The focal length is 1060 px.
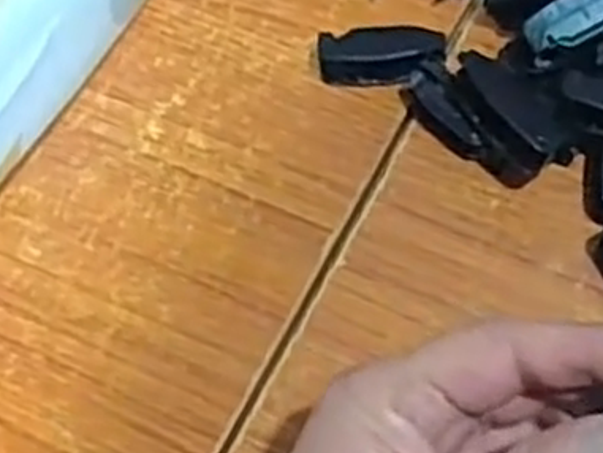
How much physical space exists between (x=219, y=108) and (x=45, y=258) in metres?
0.09

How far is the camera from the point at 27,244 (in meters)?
0.40

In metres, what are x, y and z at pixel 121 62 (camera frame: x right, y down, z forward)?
(-0.071, -0.065, 0.432)

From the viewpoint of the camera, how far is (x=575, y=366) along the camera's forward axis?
26.7 cm

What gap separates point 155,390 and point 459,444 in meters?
0.12

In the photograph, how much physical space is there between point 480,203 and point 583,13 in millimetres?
78

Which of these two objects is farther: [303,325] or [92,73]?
[92,73]

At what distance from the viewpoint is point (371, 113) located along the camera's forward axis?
0.41 m

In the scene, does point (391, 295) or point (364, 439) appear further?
point (391, 295)

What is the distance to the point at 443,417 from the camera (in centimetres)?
27.4

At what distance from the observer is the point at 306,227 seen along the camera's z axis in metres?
0.39

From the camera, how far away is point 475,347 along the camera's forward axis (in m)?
0.27

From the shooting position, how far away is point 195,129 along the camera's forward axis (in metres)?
0.42

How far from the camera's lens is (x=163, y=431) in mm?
360

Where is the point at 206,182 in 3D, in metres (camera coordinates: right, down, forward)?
(-0.035, -0.016, 0.404)

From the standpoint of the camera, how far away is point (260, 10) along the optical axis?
1.442 ft

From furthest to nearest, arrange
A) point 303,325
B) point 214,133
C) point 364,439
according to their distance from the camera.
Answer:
1. point 214,133
2. point 303,325
3. point 364,439

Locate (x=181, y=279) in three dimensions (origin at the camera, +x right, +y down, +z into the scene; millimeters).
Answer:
(-43, 19, 387)

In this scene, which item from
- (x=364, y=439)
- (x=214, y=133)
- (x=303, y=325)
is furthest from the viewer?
(x=214, y=133)

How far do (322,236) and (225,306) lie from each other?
4.3cm

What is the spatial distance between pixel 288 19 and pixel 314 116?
0.159ft

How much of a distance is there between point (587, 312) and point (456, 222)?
0.06m

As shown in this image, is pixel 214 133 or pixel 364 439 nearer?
pixel 364 439
